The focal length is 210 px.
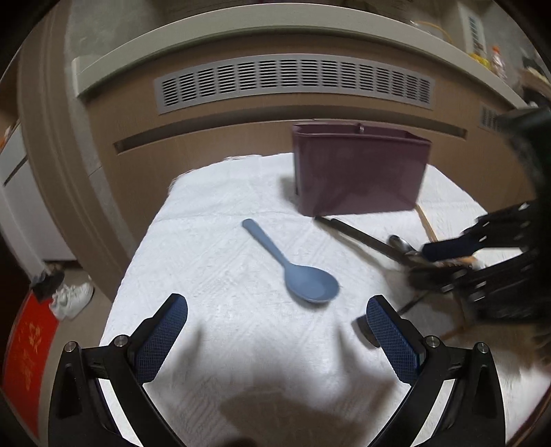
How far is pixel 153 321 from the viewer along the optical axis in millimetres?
75

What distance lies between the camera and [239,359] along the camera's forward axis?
5.36 inches

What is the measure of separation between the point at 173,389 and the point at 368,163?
0.290 meters

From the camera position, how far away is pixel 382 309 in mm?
87

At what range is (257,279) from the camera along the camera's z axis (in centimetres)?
19.6

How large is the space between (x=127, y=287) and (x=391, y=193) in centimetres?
34.4

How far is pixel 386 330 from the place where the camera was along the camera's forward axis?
0.079 metres

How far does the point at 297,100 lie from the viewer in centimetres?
33.5

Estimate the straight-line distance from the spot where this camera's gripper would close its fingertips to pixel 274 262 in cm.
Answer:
8.2

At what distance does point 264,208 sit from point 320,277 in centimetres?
13.9

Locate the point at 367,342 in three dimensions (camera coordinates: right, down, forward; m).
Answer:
(0.071, 0.086, 0.138)

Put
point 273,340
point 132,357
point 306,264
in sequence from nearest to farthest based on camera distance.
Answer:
point 132,357, point 273,340, point 306,264

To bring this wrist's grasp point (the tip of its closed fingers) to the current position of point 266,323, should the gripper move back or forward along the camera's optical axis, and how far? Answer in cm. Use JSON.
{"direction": "forward", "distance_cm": 3.0}

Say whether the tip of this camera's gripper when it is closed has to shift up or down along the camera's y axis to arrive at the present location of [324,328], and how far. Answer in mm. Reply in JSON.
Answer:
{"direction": "down", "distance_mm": 42}

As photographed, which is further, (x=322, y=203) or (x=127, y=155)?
(x=127, y=155)

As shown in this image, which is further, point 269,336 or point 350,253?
point 350,253

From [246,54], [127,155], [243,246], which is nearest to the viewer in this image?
[243,246]

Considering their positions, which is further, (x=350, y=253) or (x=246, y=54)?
(x=246, y=54)

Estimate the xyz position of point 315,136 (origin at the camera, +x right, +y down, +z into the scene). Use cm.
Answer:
(4.1, -9.9, 20.1)

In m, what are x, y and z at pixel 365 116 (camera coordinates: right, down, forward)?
(0.183, -0.237, 0.358)

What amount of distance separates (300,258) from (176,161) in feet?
1.136

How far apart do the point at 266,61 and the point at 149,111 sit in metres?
0.246

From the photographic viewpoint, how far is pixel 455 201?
28.2cm

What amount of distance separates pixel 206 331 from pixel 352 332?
0.387ft

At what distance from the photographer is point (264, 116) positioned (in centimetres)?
36.1

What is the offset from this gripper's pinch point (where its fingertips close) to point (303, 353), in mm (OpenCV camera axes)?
(21, 55, 8)

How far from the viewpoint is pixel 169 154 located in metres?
0.383
